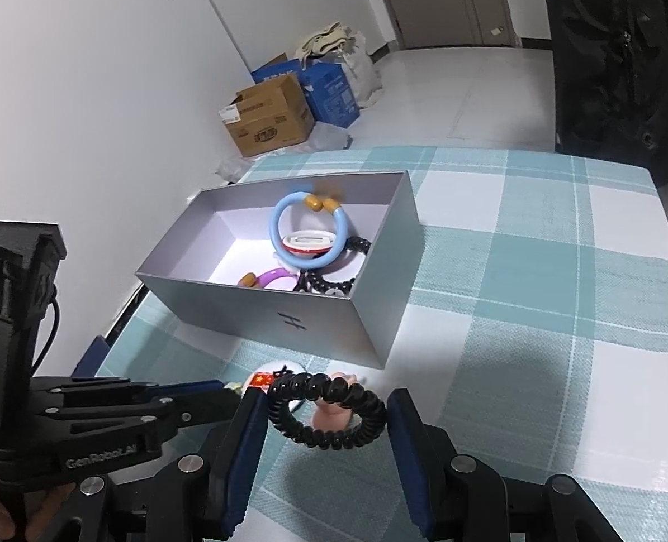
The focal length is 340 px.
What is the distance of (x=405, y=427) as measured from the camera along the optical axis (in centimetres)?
8.9

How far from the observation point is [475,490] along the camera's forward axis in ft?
0.196

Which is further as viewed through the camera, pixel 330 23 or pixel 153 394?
pixel 330 23

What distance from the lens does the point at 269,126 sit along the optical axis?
1.104m

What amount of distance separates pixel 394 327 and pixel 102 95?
3.624ft

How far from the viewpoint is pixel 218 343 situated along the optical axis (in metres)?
0.236

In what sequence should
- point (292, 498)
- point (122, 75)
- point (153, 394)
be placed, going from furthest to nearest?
point (122, 75) > point (153, 394) > point (292, 498)

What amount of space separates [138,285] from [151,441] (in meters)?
1.068

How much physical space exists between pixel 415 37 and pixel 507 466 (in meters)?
2.652

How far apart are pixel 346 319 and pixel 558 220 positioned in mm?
173

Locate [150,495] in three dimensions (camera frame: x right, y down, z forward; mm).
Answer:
(-40, 48, 55)

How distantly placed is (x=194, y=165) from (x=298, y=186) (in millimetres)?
1054

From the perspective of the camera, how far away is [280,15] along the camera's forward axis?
1.290 meters

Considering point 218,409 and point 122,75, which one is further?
point 122,75

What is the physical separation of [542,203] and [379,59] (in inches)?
92.99

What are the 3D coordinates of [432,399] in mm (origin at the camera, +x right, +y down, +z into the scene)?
(50, 64, 159)

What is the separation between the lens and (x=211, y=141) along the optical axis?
1.157 m

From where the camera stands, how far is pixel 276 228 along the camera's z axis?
0.804 ft

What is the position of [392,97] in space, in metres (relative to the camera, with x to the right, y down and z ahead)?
(0.282, -0.848, 1.506)

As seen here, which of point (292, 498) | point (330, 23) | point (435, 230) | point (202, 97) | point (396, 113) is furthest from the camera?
point (330, 23)

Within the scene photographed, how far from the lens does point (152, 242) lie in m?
1.042

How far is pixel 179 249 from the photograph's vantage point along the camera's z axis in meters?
0.262

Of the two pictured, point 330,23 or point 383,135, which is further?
point 330,23
